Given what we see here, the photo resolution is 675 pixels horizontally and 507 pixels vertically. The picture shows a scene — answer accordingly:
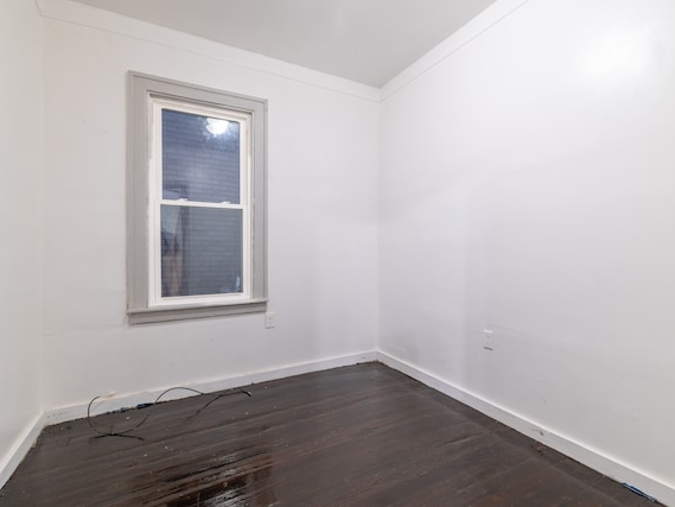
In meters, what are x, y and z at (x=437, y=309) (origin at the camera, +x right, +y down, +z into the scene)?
(0.78, 0.43, 2.50)

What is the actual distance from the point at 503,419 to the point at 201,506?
174cm

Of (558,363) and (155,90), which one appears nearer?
(558,363)

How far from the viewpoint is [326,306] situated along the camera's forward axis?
2.90 m

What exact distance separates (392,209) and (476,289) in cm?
113

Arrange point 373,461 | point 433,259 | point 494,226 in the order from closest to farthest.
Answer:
1. point 373,461
2. point 494,226
3. point 433,259

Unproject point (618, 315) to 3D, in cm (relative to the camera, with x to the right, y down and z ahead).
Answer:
(132, 29, 150)

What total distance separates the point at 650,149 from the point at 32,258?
3.19 metres

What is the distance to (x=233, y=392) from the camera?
2.43 meters

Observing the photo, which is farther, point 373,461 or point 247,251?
point 247,251

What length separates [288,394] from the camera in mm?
2393

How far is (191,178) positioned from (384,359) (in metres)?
2.29

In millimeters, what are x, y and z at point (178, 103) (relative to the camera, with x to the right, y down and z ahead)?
(-1176, -1108, 2390)

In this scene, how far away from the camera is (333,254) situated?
293 cm

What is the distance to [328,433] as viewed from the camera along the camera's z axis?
74.6 inches

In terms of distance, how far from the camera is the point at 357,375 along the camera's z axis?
2.76m

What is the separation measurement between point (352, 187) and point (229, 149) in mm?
1129

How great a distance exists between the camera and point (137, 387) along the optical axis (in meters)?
2.22

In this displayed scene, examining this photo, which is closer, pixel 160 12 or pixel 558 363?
pixel 558 363

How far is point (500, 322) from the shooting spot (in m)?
2.03

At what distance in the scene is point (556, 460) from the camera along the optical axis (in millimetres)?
1658

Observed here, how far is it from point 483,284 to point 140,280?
7.65 ft

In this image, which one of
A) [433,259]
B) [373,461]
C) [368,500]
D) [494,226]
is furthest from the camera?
[433,259]
